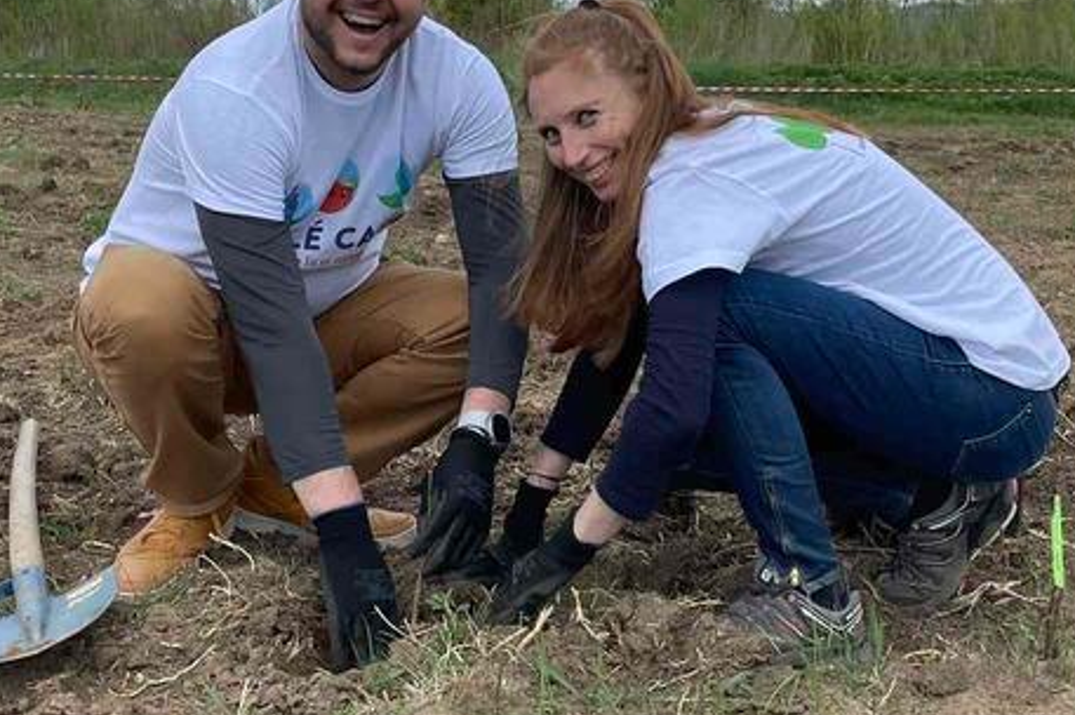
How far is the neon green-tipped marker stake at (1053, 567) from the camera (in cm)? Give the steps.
Edges: (1060, 495), (1049, 660)
Physical span ≈ 30.0 cm
Apparent span = √((1060 - 1049)² + (660 - 495)²) = 165 px
Focal length ≈ 1720 px
Distance from the camera = focal length · physical span / apparent span = 1720 · 30.0 / 165 = 312.7 cm
